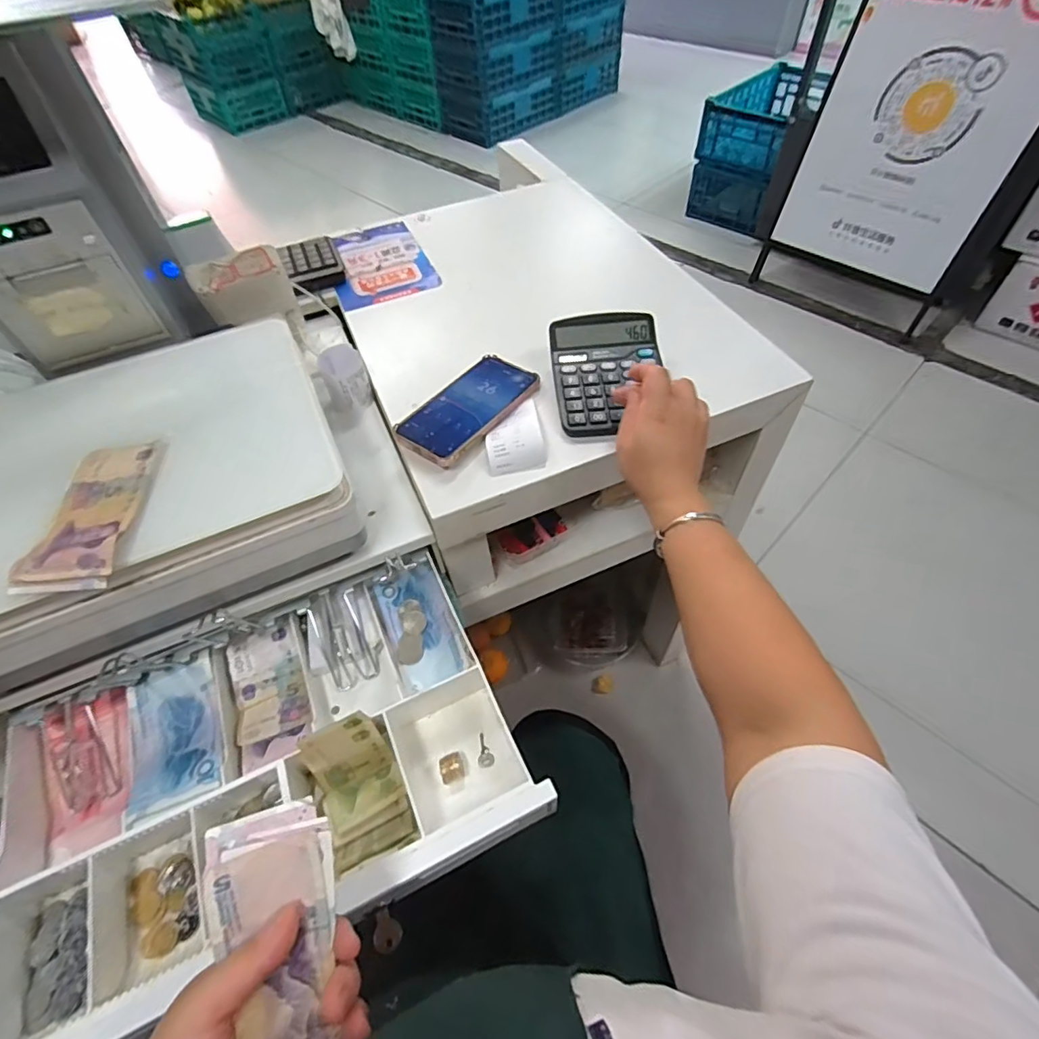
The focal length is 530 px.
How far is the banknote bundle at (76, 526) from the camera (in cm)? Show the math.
Opposite edges: (146, 443), (47, 594)
Actual span across the view ≈ 13.2 cm
Span in the image = √((146 - 47)² + (594 - 443)²) = 181 px
Distance from the camera = focal length × actual span / span in the image = 530 × 13.2 / 181 = 38.7 cm
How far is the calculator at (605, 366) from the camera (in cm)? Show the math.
Opposite edges: (607, 312), (606, 437)
Actual span across the view ≈ 13.0 cm
Span in the image = √((607 - 606)² + (437 - 312)²) = 125 px
Distance from the camera = focal length × actual span / span in the image = 530 × 13.0 / 125 = 55.1 cm
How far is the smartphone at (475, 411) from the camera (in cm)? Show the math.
Opposite edges: (415, 452), (523, 368)
Actual span across the view ≈ 14.0 cm
Span in the image = √((523 - 415)² + (452 - 368)²) = 137 px
Distance from the camera = focal length × actual span / span in the image = 530 × 14.0 / 137 = 54.2 cm
